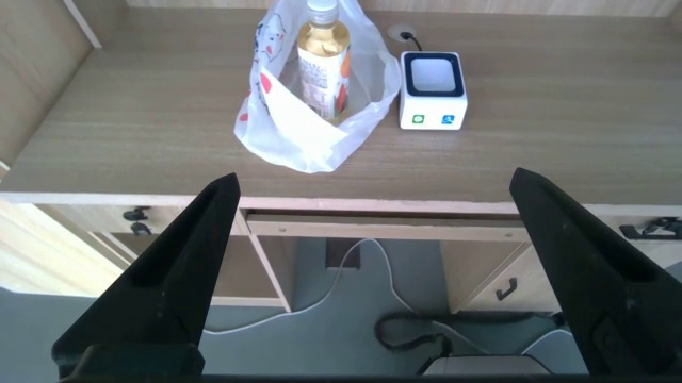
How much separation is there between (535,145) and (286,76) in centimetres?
39.5

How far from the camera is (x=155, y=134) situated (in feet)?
1.78

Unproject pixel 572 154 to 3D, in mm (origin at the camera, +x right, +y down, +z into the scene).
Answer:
(357, -71, 528)

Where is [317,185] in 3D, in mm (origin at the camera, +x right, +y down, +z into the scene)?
(-27, -21, 492)

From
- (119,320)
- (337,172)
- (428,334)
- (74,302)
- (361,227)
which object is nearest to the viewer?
(119,320)

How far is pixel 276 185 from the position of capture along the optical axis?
19.34 inches

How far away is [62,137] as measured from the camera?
0.54 m

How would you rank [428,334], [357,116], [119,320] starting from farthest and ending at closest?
[428,334]
[357,116]
[119,320]

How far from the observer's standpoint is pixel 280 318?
1.10m

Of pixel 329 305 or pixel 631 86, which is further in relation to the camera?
pixel 329 305

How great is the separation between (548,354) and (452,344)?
11.23 inches

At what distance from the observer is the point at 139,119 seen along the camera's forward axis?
1.836ft

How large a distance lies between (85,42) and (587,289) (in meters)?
0.83

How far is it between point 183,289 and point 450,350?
1.10m

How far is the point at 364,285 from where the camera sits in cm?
114.7

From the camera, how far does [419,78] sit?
0.53 meters

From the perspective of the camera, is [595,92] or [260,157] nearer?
[260,157]

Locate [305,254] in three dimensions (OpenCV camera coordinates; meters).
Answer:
(-0.106, 0.182, 1.199)

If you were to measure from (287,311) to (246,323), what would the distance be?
132 millimetres

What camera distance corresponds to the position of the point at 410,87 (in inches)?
20.41

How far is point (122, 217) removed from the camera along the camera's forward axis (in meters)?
0.55

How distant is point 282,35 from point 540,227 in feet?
1.51

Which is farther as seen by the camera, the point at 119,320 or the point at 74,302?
the point at 74,302
